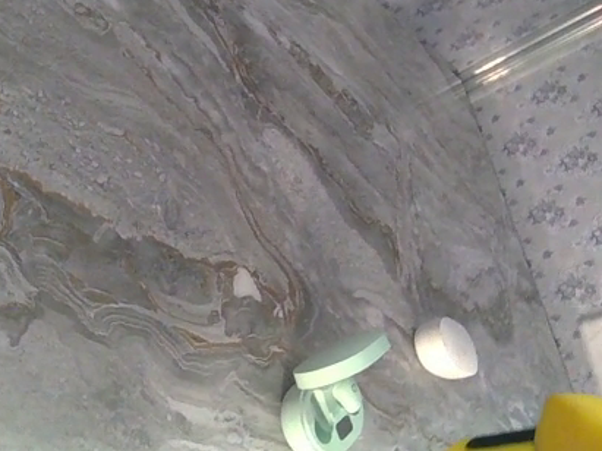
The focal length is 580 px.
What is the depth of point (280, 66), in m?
0.44
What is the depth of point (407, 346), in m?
0.42
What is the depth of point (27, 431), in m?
0.19
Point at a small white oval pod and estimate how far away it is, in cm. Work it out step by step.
Pixel: (446, 347)
Edges: (435, 318), (455, 379)
Size in the image = √((455 − 435)² + (379 − 318)²) = 64 px
Physical size ≈ 4.8 cm
Depth = focal length × physical size ÷ size in the image = 580 × 4.8 ÷ 64 = 43.5 cm
